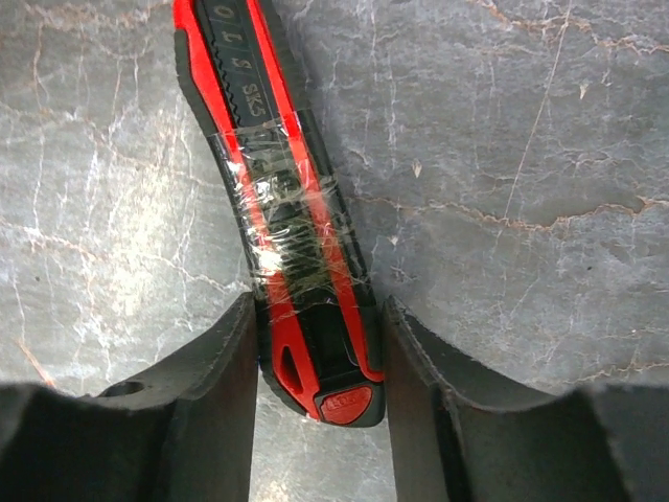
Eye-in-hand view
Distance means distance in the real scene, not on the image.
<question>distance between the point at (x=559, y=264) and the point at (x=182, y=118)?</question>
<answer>0.134 metres</answer>
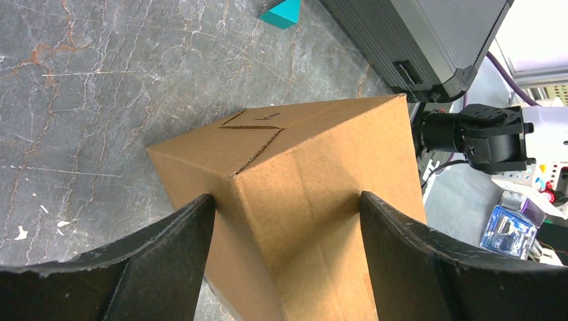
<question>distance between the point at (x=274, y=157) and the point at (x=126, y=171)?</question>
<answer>0.194 metres</answer>
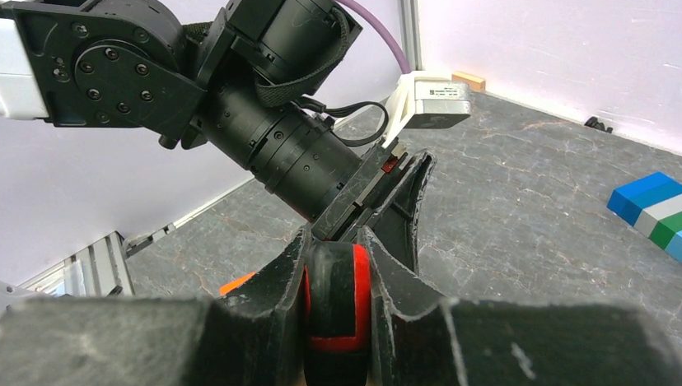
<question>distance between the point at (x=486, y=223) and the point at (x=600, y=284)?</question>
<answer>0.139 metres</answer>
